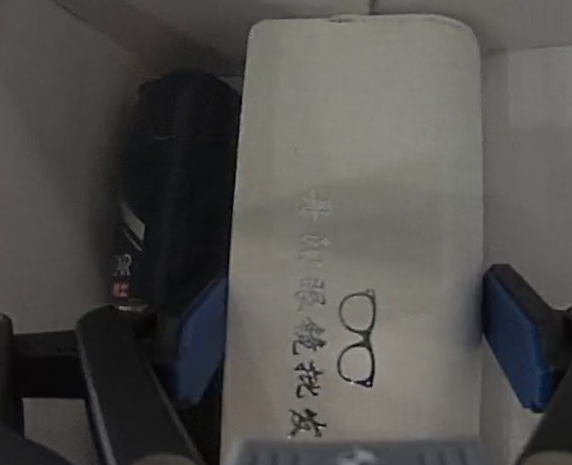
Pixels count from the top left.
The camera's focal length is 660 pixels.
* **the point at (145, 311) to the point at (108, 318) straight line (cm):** 0.7
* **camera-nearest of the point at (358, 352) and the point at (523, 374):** point at (523, 374)
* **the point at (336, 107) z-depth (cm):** 14.0
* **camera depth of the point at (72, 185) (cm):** 17.2
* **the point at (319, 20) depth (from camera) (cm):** 14.9
